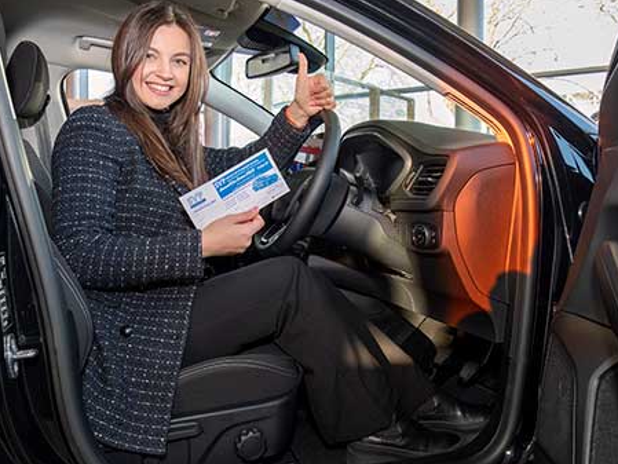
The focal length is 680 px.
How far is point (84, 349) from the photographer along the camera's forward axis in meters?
1.16

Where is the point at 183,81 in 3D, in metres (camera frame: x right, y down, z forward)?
(-0.29, -0.35, 1.55)

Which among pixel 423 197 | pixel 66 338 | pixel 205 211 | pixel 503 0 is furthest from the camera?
pixel 503 0

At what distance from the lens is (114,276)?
1.19 m

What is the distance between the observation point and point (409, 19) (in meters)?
1.26

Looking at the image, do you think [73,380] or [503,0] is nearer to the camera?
[73,380]

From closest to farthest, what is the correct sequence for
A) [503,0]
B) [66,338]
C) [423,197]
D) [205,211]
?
[66,338] → [205,211] → [423,197] → [503,0]

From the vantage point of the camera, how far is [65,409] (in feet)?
3.49

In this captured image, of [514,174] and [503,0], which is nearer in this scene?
[514,174]

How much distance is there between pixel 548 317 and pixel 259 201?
587 mm

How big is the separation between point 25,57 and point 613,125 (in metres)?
1.04

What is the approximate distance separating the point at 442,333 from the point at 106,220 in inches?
40.5

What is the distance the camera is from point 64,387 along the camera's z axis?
1.06 meters

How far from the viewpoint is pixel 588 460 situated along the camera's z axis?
1.01 meters

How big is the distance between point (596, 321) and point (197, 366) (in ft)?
2.36

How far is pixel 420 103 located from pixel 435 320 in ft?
7.73

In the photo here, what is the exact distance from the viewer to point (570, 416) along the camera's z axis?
3.46 ft

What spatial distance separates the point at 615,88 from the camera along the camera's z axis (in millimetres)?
1109

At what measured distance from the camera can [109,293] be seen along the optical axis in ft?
4.31

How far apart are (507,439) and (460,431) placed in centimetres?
25

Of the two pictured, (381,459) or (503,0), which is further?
(503,0)

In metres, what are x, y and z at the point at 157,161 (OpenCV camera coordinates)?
(-0.32, -0.15, 1.41)

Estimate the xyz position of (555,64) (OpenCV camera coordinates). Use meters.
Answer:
(1.67, -1.14, 4.59)
